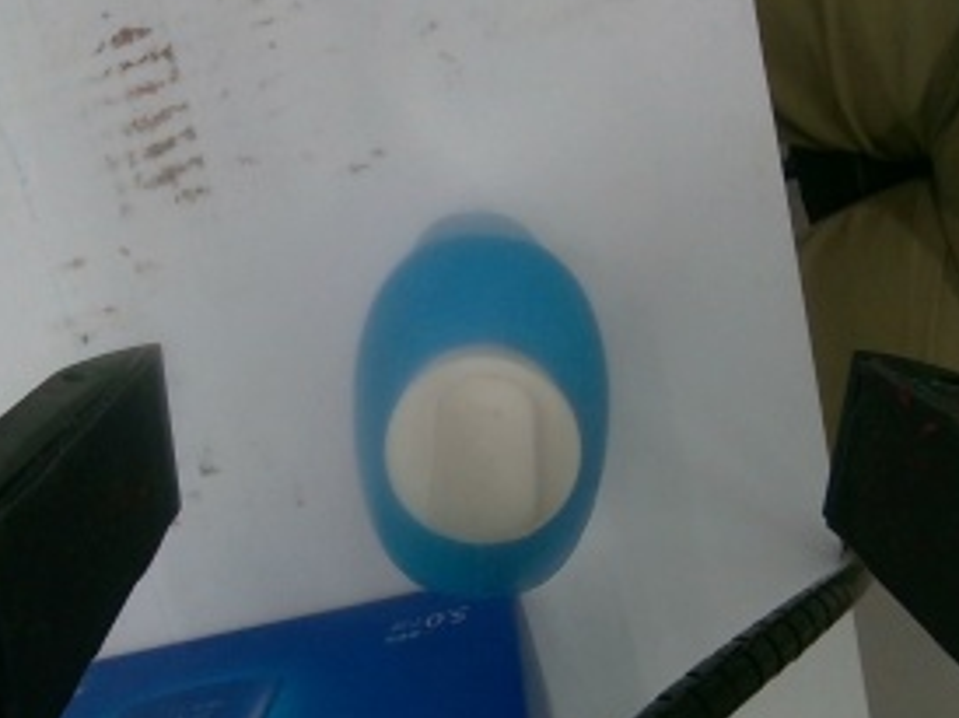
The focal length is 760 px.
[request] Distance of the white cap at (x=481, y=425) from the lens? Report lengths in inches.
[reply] Around 4.6 inches.
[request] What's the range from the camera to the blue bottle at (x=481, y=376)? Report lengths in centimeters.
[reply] It's about 11.9 centimeters away.
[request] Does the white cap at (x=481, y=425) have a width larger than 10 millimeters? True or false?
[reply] True
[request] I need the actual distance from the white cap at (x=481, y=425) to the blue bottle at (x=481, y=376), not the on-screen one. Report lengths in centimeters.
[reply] roughly 0.8 centimeters
